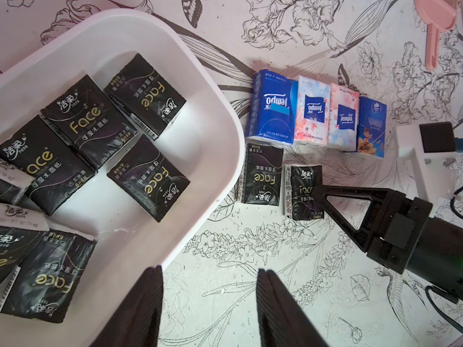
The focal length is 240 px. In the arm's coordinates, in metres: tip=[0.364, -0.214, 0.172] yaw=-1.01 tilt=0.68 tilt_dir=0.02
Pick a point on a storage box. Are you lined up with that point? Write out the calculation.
Storage box: at (206, 137)
Where the gripper would land if lowered straight down: (154, 221)
Offset right in the image ≈ 0.053 m
Offset up in the image ≈ 0.075 m
Image right, in the arm's axes = (cos(yaw), sin(yaw)) = (cos(-1.01), sin(-1.01)) = (0.532, -0.847)
Image up, in the arm's axes = (-sin(yaw), cos(yaw)) = (0.847, 0.532)
Move = offset right × image right + offset up × image up = 0.053 × (0.532, -0.847) + 0.075 × (0.847, 0.532) = (0.092, -0.005) m
Goal = tip + move = (0.364, -0.214) + (0.092, -0.005) = (0.456, -0.219) m
Distance to move = √(0.092² + (-0.005)²) = 0.092 m
Lined up (within 0.02 m)? 0.092 ≥ 0.02, so no
